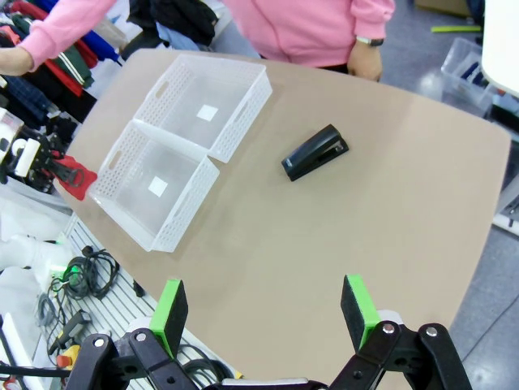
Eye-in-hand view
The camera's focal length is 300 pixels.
Operator: What's the end-to-end length of the stapler? I need it in inches. Leave out the unit.
Robot: 4.3
